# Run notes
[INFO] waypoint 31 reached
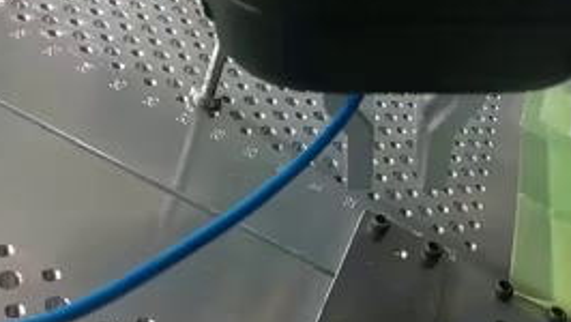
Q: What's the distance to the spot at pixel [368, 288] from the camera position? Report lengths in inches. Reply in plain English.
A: Looks like 12 inches.
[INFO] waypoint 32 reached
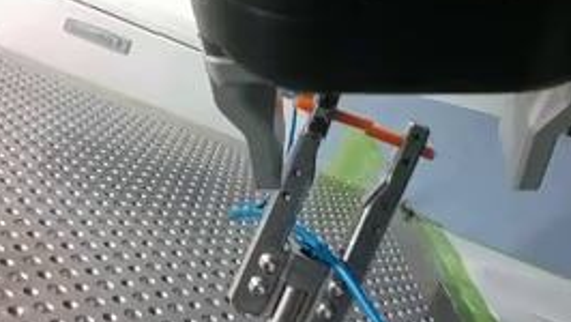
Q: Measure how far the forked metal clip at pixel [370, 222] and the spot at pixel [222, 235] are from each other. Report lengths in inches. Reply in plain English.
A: About 14 inches.
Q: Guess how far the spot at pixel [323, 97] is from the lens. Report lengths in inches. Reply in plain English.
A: I'd estimate 6 inches.
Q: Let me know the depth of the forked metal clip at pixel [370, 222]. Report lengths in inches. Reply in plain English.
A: The depth is 7 inches.
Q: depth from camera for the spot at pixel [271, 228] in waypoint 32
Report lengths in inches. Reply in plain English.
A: The spot at pixel [271, 228] in waypoint 32 sits about 7 inches away.
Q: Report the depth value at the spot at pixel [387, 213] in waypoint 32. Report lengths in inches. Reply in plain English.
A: It's about 7 inches away.
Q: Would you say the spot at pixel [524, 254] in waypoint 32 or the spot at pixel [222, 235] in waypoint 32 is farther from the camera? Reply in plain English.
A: The spot at pixel [524, 254] in waypoint 32.
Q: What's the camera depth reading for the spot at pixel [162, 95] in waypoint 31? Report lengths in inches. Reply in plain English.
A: It's 14 inches away.
